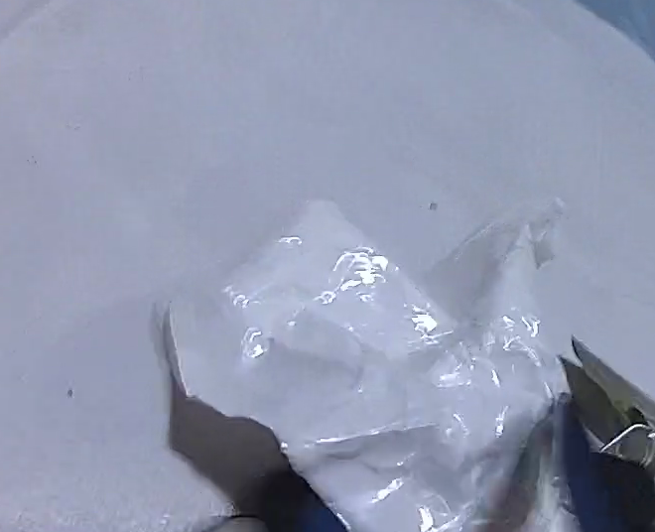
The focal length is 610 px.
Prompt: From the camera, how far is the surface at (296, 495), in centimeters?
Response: Estimated at 9.2 cm.

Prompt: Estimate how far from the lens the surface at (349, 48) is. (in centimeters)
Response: I'd estimate 26.0 cm.

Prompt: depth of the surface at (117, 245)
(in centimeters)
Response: 15.5 cm or so.

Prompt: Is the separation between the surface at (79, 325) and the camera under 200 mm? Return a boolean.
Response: true

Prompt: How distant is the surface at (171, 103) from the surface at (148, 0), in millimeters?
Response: Straight line: 56 mm.

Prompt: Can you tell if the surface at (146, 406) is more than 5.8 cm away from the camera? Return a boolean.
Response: true

